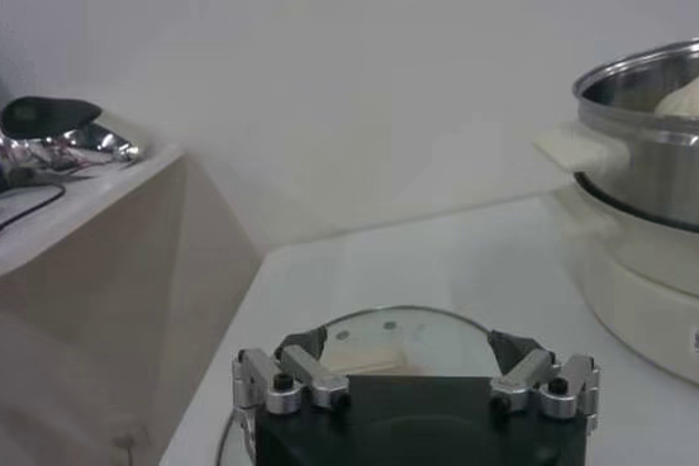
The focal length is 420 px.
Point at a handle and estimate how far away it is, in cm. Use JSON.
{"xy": [584, 151], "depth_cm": 30.2}
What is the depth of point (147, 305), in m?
0.792
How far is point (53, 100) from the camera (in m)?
0.573
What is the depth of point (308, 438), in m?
0.127
